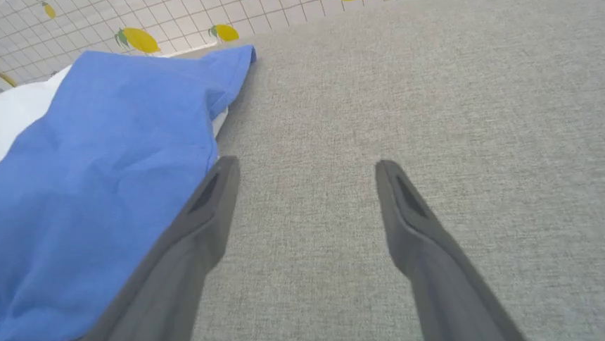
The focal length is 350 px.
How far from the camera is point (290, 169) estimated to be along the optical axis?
21.3 centimetres

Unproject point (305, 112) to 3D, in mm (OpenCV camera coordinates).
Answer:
(3, -41, 244)

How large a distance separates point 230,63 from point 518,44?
217mm

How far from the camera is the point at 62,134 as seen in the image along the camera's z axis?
0.194 metres

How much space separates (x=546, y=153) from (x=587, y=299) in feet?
0.233

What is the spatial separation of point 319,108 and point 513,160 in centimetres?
12.1

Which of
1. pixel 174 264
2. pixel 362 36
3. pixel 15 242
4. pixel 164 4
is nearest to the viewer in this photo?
pixel 174 264

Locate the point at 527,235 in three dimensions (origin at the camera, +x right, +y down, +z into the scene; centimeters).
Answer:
(9.7, 2.8, 15.3)

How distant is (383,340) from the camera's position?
5.73 inches

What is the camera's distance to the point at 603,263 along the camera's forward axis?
13.9cm

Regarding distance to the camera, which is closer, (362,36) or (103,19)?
(362,36)

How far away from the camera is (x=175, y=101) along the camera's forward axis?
21.6cm

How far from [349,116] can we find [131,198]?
0.139 metres

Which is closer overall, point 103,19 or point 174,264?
point 174,264

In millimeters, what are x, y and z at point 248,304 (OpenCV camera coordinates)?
(-25, 63, 171)

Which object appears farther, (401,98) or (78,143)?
(401,98)

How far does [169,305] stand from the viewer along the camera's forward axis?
0.067 m

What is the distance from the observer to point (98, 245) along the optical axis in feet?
0.589

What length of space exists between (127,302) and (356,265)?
118 mm

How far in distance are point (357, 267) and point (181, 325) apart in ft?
0.359

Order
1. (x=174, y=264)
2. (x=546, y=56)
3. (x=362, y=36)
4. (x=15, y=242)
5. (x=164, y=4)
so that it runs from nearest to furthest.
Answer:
(x=174, y=264)
(x=15, y=242)
(x=546, y=56)
(x=362, y=36)
(x=164, y=4)

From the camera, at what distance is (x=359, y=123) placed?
22.1 centimetres

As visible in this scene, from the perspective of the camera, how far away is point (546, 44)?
0.733 feet
